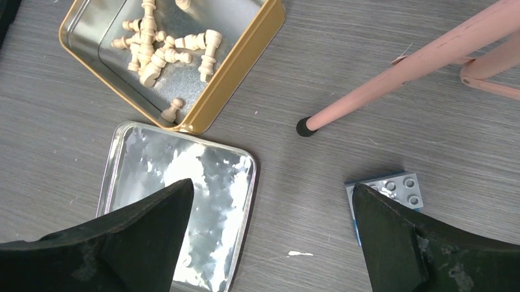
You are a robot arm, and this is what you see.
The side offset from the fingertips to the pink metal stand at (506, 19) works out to 87 mm to the right.
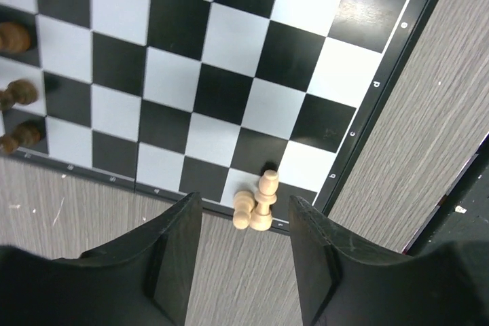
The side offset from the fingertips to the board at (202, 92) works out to 25 mm to the left.
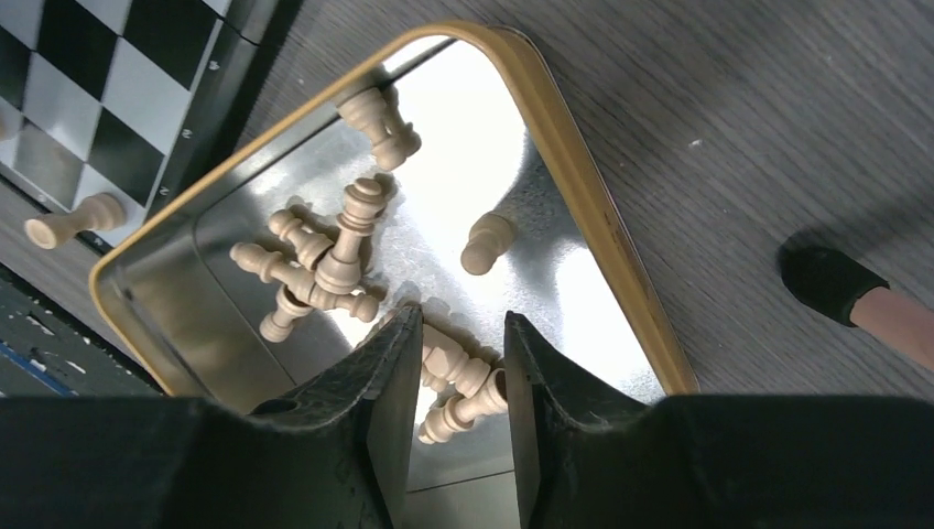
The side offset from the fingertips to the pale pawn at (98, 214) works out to 159 mm to the left.
